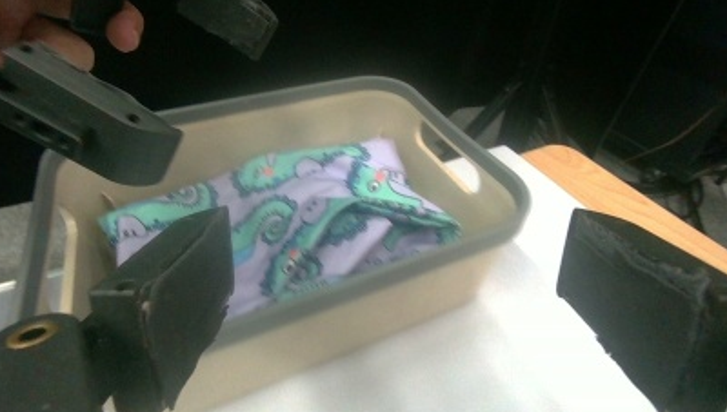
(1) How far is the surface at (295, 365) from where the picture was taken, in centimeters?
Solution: Depth: 22.9 cm.
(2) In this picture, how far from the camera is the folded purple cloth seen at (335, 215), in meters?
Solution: Maybe 0.251 m.
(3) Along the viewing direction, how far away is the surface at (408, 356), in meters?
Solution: About 0.250 m.
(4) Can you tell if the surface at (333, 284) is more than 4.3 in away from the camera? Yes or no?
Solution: yes
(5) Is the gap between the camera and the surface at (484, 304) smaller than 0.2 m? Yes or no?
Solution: no
